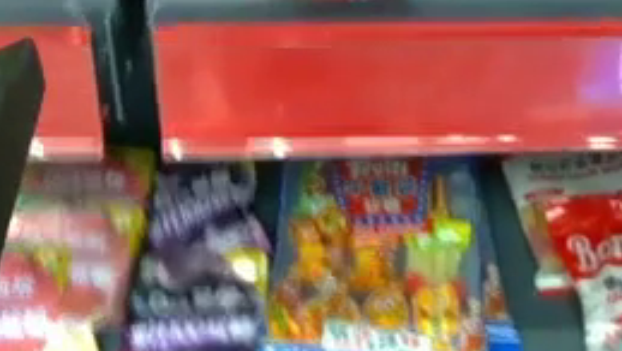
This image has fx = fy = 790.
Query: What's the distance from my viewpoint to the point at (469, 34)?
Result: 222 millimeters
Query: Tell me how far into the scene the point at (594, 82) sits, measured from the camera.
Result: 228 millimeters
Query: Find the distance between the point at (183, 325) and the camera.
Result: 552 millimeters
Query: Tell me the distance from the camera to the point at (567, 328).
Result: 556 millimeters
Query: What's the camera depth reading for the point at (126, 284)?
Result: 574 millimeters
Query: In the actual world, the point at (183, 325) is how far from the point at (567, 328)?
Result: 266 millimeters
